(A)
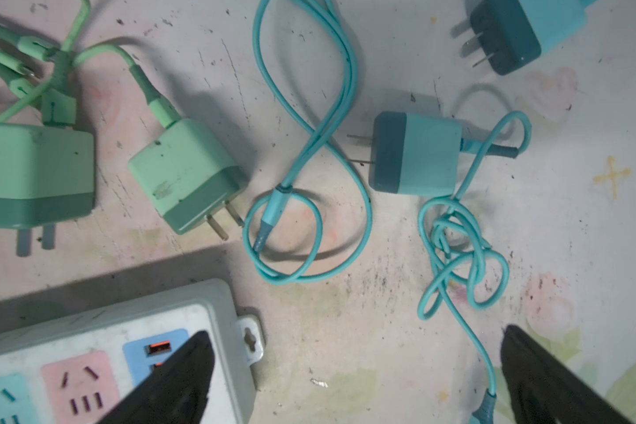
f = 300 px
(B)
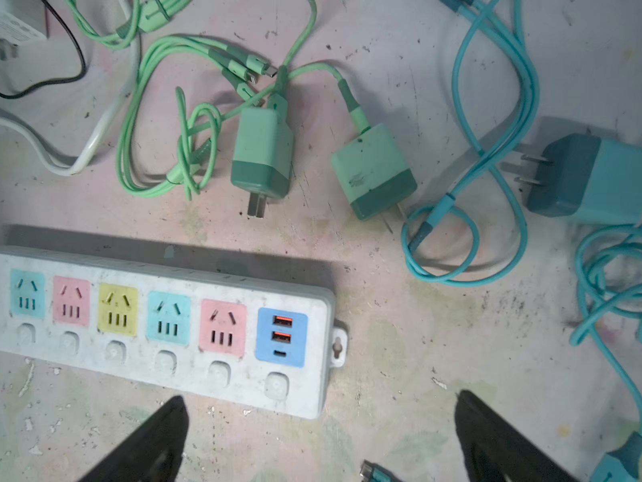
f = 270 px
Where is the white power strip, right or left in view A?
Left
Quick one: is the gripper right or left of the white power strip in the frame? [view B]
Right
